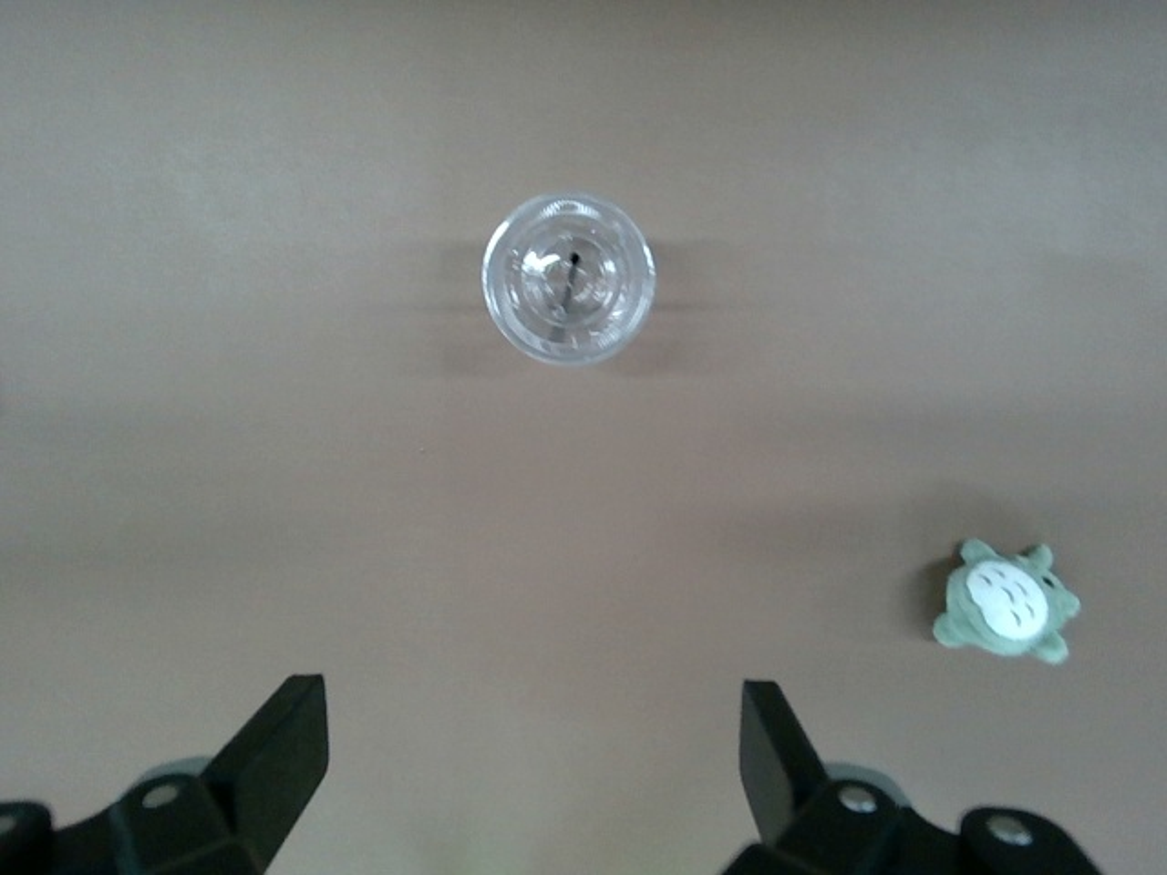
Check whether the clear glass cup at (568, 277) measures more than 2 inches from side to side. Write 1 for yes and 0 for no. 1
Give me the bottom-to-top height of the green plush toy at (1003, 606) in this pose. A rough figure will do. 3 inches
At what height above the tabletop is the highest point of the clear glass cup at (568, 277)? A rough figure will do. 6 inches
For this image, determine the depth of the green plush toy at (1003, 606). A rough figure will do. 21 inches
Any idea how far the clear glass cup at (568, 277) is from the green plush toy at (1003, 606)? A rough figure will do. 17 inches
